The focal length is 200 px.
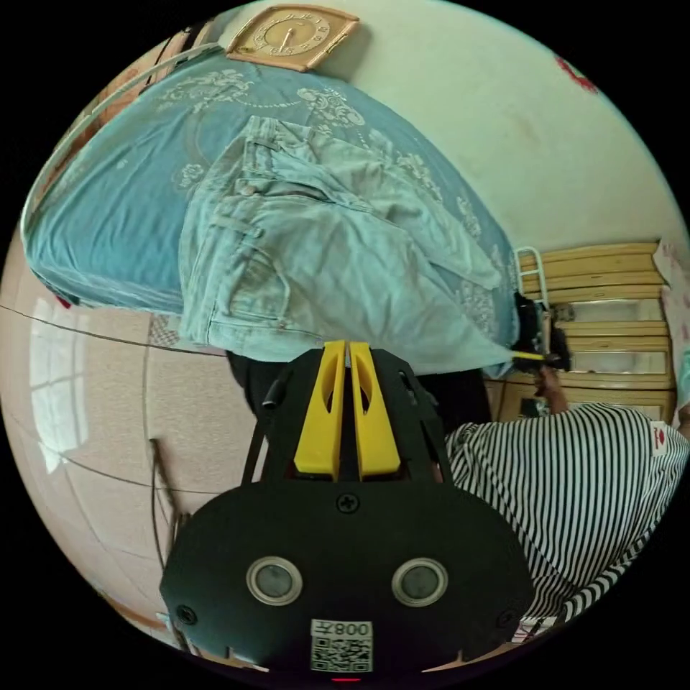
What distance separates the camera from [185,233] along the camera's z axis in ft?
0.668

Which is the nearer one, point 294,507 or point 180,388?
point 294,507

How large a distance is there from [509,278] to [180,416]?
1.999 m

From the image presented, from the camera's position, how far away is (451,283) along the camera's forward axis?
588mm

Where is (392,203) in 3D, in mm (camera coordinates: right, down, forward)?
(106, -364, 410)

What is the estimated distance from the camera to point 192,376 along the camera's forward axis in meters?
0.655

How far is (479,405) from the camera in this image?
517 millimetres

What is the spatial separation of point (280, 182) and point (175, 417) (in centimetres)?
88.3

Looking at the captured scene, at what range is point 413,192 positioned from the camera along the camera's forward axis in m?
0.476

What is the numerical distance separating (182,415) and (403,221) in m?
1.024

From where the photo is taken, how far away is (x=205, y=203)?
0.207 m

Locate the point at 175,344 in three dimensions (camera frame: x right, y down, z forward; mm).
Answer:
(-645, -28, 588)

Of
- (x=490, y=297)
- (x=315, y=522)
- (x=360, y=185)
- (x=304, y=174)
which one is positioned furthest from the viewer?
(x=490, y=297)

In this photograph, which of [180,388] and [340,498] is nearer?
[340,498]

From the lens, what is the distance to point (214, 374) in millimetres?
704

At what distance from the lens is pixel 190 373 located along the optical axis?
25.46 inches

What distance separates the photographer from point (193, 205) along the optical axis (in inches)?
7.99

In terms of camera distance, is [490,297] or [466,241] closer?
[466,241]

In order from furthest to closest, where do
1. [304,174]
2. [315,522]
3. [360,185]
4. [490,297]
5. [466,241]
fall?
[490,297] → [466,241] → [360,185] → [304,174] → [315,522]

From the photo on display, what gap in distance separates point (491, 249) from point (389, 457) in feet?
4.155

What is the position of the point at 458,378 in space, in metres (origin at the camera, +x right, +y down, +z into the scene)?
(0.333, 0.079, 0.556)

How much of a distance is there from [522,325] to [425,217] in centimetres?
101.1

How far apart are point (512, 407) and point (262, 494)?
1946 millimetres
